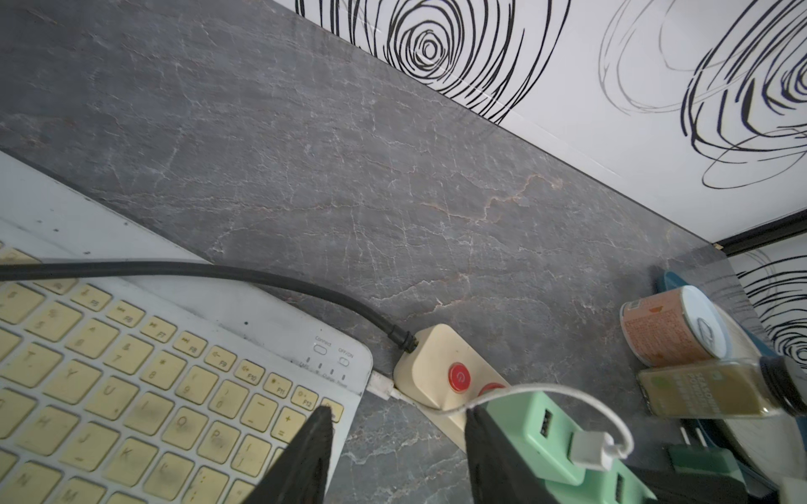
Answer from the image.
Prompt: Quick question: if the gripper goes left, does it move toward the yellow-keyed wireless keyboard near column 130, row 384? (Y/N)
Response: Y

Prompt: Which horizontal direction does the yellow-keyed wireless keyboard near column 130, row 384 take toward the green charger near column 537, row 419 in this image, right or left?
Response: right

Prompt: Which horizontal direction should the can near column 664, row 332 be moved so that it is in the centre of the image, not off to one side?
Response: left

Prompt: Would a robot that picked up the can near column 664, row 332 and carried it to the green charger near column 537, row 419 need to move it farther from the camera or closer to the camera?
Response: closer

